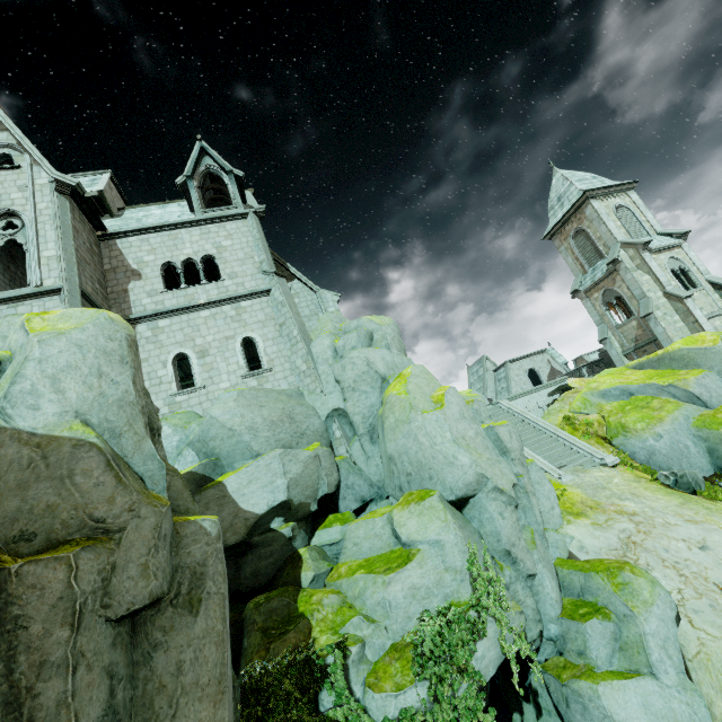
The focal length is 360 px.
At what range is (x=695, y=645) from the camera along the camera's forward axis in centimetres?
904

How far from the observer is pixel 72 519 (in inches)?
172

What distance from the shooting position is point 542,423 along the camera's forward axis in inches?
787

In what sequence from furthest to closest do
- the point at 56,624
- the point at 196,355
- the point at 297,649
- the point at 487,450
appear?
the point at 196,355 > the point at 487,450 > the point at 297,649 > the point at 56,624

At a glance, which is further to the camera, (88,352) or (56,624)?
(88,352)

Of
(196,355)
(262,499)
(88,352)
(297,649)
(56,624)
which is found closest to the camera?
(56,624)

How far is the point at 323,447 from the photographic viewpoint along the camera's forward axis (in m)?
13.8

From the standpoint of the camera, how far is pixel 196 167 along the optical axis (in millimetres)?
21844

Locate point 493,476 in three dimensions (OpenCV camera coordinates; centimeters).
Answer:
(398, 347, 1083)

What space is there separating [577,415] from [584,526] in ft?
31.9

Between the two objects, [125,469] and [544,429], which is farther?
[544,429]

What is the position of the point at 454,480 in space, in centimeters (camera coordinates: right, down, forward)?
(276, 353, 1070)

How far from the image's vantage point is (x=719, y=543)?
444 inches

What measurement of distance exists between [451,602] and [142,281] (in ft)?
61.6

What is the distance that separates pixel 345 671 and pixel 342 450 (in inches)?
328

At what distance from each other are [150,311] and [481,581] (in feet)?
56.6

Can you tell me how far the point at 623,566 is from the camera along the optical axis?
34.5 ft

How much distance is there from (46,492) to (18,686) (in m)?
1.91

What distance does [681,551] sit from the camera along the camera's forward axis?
11289 millimetres

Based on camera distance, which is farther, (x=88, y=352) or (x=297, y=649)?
(x=297, y=649)

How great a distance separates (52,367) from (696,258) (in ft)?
126

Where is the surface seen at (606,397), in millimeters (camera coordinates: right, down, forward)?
(14295, 2136, 21031)

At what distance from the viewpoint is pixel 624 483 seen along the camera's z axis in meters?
15.0
